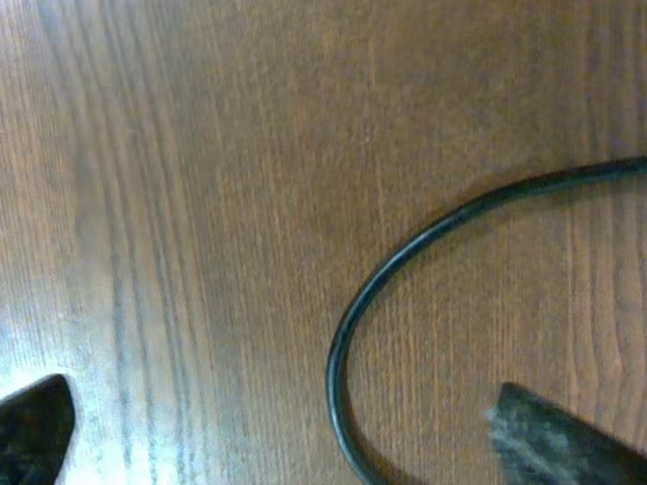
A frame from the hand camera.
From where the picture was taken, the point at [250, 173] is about 15.0 centimetres away.
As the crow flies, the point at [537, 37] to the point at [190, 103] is 11.6 centimetres.
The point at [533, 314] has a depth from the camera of 15.8 centimetres.
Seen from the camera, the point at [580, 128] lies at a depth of 15.0 centimetres.
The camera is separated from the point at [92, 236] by 15.2 centimetres.
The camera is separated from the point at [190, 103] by 14.6 centimetres.
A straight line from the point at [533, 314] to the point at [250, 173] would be 11.0 centimetres long.
